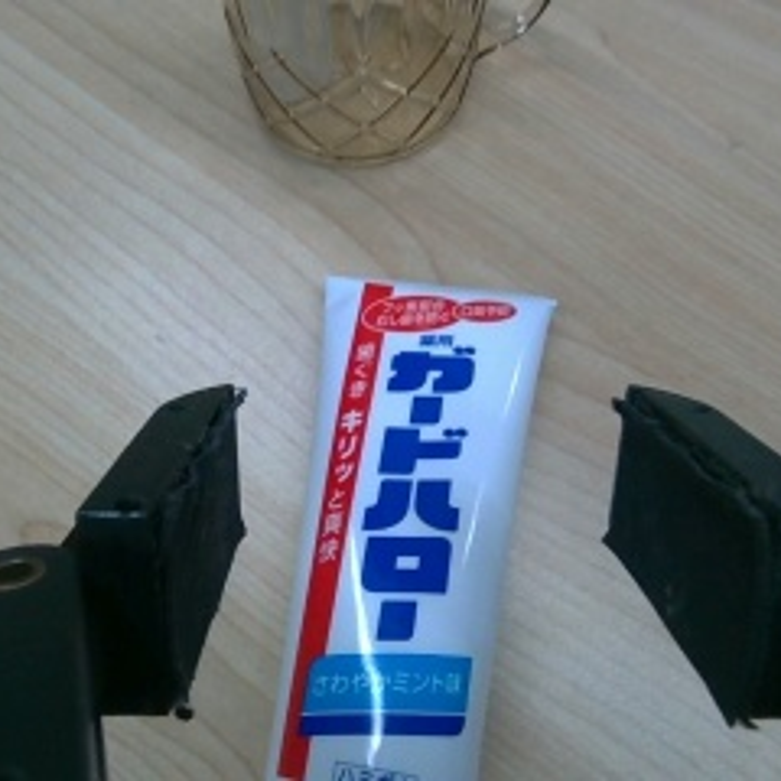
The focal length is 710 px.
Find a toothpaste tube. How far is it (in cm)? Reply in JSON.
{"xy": [431, 349], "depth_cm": 17.2}
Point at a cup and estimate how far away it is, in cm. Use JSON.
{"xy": [356, 63], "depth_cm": 18.4}
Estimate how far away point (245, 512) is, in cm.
17.9
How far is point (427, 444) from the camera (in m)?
0.158
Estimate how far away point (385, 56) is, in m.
0.184
